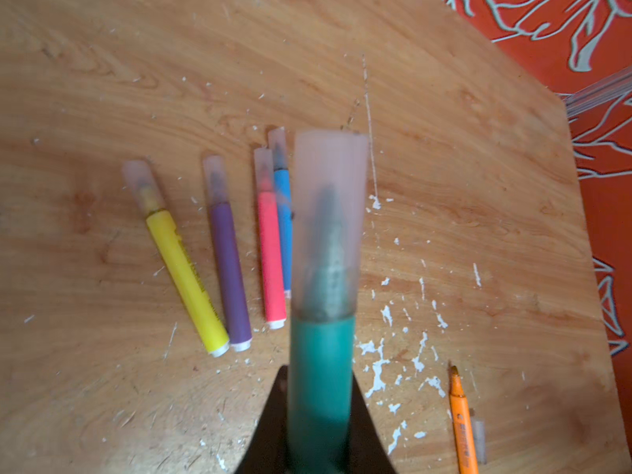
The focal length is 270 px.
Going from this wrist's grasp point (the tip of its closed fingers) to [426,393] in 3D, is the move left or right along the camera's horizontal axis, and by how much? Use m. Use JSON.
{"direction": "right", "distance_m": 0.114}

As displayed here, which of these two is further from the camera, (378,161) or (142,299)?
(378,161)

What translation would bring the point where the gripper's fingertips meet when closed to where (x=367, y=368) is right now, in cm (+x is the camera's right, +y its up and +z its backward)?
(5.1, -6.4, -15.2)

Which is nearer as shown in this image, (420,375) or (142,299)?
(142,299)

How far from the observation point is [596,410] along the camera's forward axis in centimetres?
43.7

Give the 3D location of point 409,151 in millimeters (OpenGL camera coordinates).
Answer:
(114, 98, -326)

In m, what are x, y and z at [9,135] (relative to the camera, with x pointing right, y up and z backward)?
(-0.184, 0.057, -0.153)

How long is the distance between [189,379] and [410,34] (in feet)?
1.500

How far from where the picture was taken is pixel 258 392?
0.199 metres

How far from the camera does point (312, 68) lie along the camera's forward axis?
0.897 feet

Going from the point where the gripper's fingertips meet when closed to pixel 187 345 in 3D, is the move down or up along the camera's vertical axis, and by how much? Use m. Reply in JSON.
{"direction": "down", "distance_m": 0.021}

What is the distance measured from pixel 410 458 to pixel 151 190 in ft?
1.004

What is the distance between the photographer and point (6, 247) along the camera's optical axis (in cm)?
14.6

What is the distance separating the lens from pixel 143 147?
0.612 feet

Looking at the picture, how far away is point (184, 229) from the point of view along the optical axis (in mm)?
191

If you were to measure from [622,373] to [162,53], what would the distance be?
88.1 centimetres

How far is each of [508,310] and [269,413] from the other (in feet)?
1.318

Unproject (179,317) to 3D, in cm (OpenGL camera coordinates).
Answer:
(-9.4, -5.1, -18.2)

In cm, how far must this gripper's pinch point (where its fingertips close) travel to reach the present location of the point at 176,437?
13.5

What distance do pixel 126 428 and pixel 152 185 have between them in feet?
0.464

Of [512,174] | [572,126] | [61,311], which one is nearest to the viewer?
[61,311]

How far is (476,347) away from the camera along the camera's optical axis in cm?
32.5

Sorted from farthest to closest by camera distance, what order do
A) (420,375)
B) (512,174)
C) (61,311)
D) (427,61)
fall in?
(512,174) > (427,61) > (420,375) > (61,311)

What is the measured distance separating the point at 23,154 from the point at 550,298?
24.56 inches

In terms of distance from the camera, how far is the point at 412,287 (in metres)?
0.291

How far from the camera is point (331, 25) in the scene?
29.7 centimetres

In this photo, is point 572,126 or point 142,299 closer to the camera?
point 142,299
